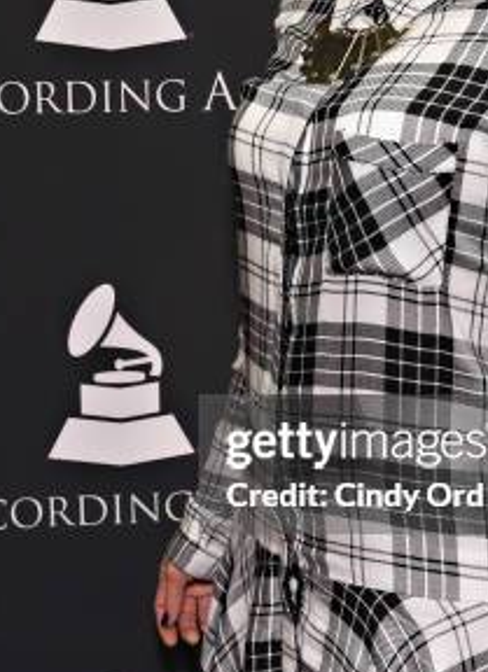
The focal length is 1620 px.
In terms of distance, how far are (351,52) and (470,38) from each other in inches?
6.7

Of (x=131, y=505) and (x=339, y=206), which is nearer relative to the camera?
(x=339, y=206)

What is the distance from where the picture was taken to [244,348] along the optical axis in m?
1.82

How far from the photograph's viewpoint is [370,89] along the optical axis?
152cm

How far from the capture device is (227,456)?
5.93ft

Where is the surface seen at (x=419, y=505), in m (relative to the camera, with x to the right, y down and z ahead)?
(0.17, 0.16, 1.55)

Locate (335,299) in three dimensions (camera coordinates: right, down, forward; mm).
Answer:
(87, -35, 1541)

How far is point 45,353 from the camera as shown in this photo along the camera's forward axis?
222 cm

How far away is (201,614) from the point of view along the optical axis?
78.5 inches

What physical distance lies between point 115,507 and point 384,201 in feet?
3.04

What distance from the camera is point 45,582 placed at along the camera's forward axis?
2290mm

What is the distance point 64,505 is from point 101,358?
0.21 meters

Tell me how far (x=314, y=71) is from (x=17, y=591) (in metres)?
0.98

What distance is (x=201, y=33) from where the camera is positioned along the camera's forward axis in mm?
2164

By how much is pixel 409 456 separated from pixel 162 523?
0.80 meters

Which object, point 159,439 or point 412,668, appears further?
point 159,439

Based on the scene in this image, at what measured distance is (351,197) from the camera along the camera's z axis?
1.50 metres

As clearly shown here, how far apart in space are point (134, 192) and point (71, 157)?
98mm

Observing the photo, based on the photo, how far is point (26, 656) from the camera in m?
2.31

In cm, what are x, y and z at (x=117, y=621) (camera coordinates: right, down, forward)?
(-18, 40, 231)

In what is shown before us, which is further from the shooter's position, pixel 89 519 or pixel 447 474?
pixel 89 519
